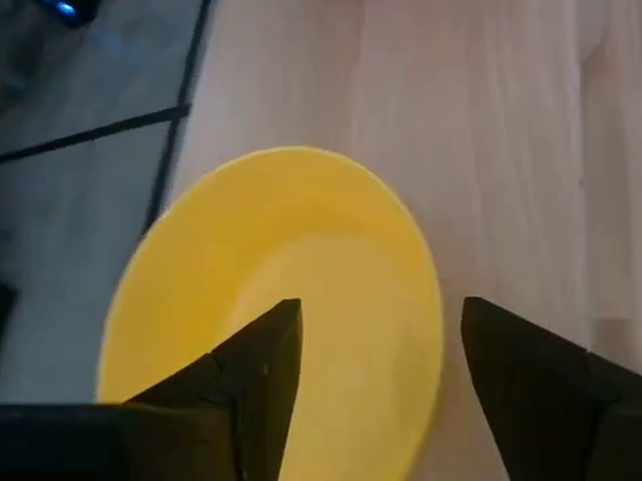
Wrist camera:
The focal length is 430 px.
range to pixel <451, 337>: 13.7 centimeters
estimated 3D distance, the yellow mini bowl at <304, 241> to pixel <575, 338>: 10.2 centimeters
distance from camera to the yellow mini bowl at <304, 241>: 17.6 centimeters
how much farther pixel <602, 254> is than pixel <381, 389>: 10.3 centimeters
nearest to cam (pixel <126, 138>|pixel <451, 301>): pixel <451, 301>
